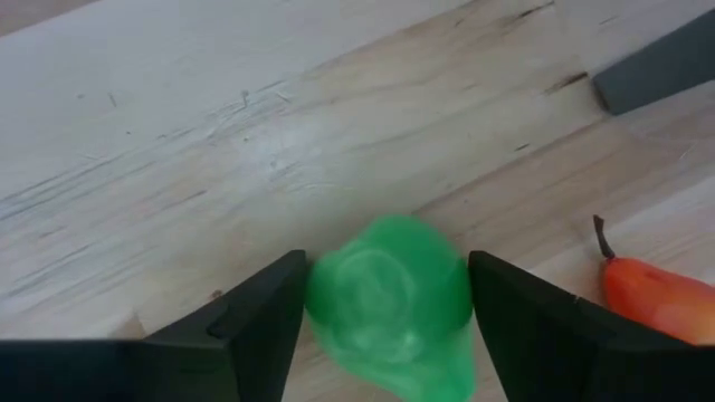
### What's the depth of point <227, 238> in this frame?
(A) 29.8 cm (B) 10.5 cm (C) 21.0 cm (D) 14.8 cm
B

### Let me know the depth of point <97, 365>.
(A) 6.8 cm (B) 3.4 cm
B

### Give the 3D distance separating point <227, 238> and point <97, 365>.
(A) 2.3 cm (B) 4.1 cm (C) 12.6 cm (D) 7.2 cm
D

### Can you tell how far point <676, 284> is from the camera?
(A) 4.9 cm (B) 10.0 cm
B

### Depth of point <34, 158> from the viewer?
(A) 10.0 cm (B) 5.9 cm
A

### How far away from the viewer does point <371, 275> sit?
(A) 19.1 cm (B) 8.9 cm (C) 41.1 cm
B

